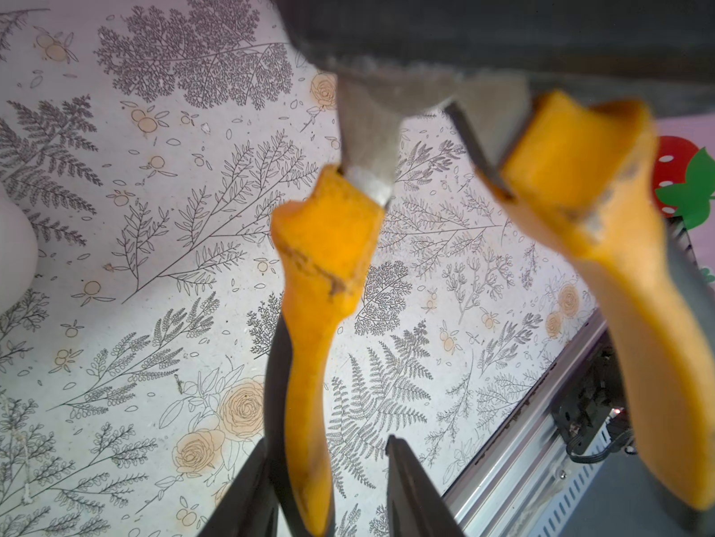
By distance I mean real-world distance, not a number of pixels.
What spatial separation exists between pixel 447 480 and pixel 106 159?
0.361 metres

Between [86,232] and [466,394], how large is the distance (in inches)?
12.89

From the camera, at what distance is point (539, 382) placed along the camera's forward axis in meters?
0.342

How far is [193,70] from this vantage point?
207 millimetres

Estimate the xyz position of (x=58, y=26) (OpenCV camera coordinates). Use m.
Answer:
(-0.181, -0.137, 0.176)

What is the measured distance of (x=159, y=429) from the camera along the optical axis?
0.185 m

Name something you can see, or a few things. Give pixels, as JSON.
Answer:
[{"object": "yellow-handled pliers", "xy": [322, 260]}]

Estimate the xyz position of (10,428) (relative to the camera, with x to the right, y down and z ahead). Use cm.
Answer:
(-19.5, 8.4, 15.4)

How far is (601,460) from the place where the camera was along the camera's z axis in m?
0.366

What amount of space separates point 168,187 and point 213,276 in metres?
0.063

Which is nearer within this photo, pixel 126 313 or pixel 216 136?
pixel 126 313

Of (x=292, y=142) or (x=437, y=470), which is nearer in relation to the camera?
(x=292, y=142)

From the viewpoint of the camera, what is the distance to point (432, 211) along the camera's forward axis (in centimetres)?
29.1

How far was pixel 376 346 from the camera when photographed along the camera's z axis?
10.09 inches

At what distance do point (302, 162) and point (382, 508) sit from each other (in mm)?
276

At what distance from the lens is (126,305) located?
0.182 m

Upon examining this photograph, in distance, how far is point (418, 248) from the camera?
0.282 m

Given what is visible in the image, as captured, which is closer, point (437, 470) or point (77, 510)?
point (77, 510)
